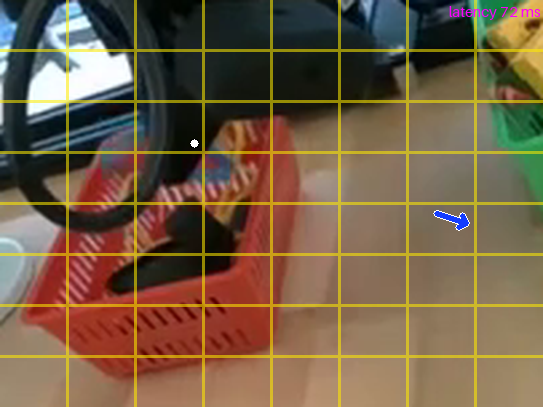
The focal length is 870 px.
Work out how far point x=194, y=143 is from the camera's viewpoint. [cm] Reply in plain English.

Its depth is about 38.0cm.

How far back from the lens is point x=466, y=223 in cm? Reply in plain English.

About 40.5cm.

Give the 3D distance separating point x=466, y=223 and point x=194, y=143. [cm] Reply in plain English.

It's about 13.1cm.

